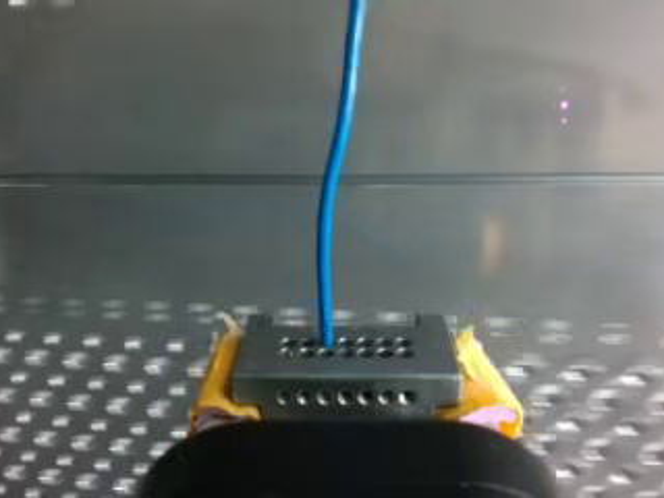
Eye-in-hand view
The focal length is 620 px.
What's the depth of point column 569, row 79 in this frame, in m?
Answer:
about 0.209 metres
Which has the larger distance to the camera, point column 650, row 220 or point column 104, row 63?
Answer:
point column 104, row 63
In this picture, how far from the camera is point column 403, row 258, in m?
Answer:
about 0.234 metres
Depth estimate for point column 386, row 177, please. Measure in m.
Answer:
about 0.230 metres
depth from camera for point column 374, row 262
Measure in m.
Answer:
about 0.237 metres
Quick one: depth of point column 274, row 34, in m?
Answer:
about 0.229 metres
